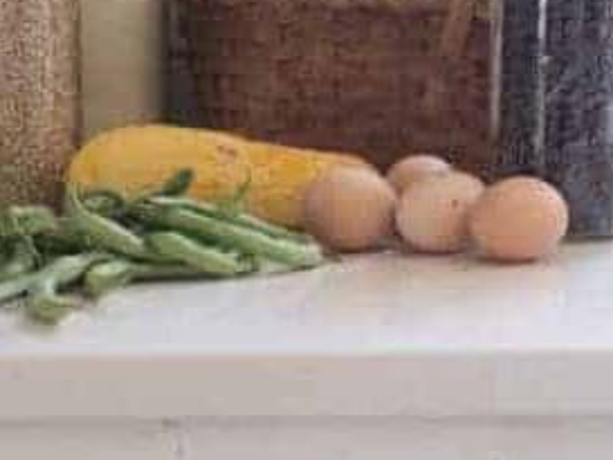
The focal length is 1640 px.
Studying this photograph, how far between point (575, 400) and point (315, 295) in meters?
0.17

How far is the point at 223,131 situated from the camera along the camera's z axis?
3.74 ft

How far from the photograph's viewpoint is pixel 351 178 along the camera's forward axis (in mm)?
962

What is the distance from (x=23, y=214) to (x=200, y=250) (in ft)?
0.32

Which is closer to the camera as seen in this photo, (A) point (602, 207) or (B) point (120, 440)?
(B) point (120, 440)

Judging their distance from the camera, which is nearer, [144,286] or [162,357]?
[162,357]

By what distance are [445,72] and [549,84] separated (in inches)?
4.9

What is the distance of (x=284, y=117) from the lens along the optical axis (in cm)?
111

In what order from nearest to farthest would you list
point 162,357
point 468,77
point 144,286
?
point 162,357
point 144,286
point 468,77

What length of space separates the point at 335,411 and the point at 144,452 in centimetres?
9

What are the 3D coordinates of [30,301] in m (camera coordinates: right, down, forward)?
(-0.14, 0.04, 0.83)

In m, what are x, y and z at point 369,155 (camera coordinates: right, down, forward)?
(0.04, -0.05, 1.11)

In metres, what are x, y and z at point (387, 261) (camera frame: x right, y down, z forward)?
(0.05, 0.02, 0.95)

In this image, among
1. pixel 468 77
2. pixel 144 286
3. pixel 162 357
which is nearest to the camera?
pixel 162 357

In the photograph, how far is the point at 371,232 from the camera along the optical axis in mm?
964

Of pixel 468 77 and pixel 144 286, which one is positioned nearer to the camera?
pixel 144 286

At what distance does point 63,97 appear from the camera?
102cm

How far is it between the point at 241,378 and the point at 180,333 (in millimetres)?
48

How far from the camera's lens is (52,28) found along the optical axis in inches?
39.5

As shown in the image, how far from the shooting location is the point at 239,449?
780 mm

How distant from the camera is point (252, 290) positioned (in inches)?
34.7

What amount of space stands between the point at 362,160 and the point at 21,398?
383 millimetres

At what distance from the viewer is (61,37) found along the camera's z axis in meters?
1.01
